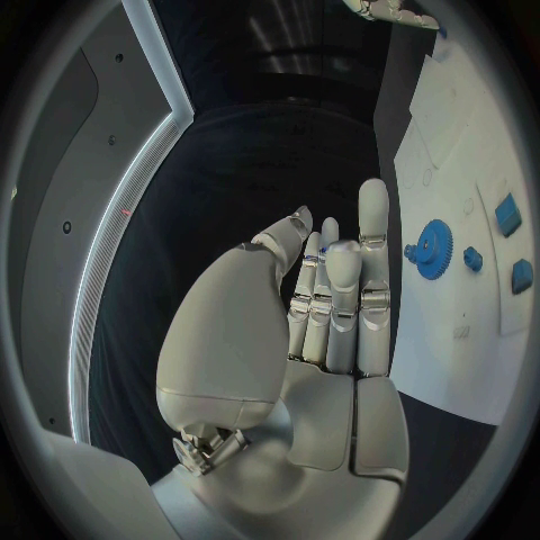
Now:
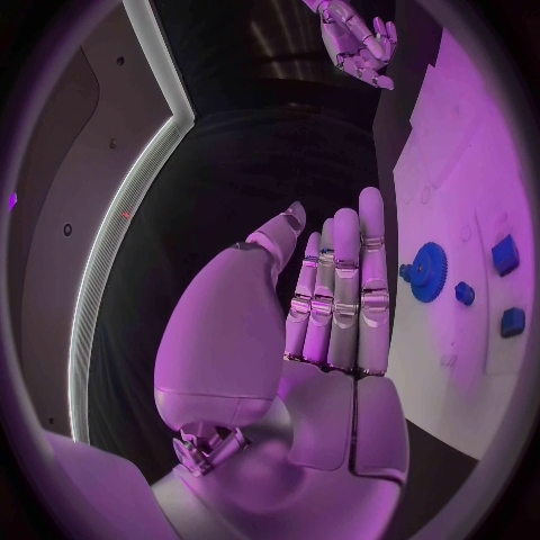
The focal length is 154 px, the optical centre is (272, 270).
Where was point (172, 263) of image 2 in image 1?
[173, 258]
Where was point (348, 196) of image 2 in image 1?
[350, 187]
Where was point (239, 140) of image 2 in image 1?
[238, 134]
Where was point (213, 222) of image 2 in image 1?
[213, 215]
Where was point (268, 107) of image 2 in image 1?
[267, 102]
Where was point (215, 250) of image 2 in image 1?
[216, 243]
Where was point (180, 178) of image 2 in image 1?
[180, 174]
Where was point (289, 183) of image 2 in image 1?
[290, 176]
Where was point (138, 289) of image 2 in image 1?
[139, 286]
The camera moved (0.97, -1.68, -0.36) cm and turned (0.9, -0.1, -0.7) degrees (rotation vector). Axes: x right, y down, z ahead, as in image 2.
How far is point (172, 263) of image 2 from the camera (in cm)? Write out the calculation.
In image 1: (173, 258)
Lens distortion: too large to triangulate
Depth ≈ 71.5 cm
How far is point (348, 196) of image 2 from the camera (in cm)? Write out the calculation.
In image 1: (350, 187)
Lens distortion: too large to triangulate
Depth ≈ 63.4 cm
